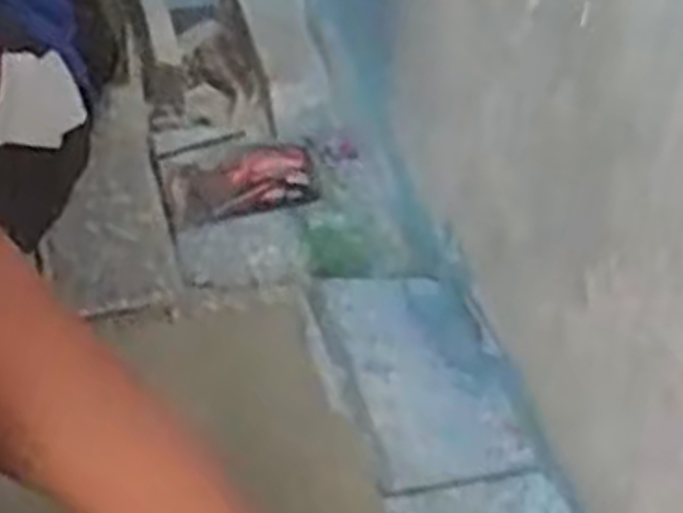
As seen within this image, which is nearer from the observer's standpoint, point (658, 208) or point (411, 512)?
point (658, 208)

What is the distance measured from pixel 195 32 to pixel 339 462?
0.611m

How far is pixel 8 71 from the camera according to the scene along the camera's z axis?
26.26 inches

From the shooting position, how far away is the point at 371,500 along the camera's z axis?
82.2cm

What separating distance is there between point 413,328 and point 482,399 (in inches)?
3.28

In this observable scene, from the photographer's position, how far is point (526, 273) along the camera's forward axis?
0.859m

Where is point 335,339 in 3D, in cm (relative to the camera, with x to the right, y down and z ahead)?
(-0.4, 6.3, 93.7)

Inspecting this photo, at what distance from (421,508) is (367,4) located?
477 mm

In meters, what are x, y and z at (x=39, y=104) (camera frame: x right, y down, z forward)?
(-0.170, -0.086, 0.699)

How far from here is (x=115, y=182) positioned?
1046 mm

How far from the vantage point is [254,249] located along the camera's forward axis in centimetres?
106.4

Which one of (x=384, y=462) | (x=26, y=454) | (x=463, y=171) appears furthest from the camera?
(x=463, y=171)

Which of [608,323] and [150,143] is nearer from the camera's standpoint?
[608,323]

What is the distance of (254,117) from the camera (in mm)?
1243

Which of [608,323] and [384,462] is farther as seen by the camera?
[384,462]

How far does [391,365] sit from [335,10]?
0.389 m

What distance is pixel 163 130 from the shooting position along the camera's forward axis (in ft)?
4.034

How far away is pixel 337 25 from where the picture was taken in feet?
3.785

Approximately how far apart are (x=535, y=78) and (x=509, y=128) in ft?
0.191

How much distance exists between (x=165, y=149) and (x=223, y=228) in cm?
15.5

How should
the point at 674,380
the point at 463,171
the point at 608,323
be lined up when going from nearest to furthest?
the point at 674,380
the point at 608,323
the point at 463,171

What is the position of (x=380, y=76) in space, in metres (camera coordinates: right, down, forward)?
(0.034, -0.158, 1.091)

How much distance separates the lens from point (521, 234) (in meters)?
0.859
